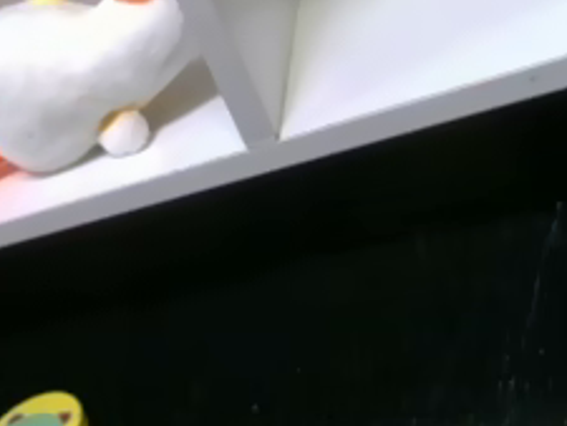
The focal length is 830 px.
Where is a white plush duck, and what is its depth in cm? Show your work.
Location: (64, 66)
Edge pixels: (1, 10), (70, 164)
Size in the image = √((70 − 1)² + (164 − 10)²) = 169 px
Actual size ≈ 7.4 cm
Depth = focal length × actual size / size in the image = 830 × 7.4 / 169 = 36.3 cm
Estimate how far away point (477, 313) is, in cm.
31.8
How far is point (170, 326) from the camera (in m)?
0.396
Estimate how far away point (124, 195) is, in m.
0.338
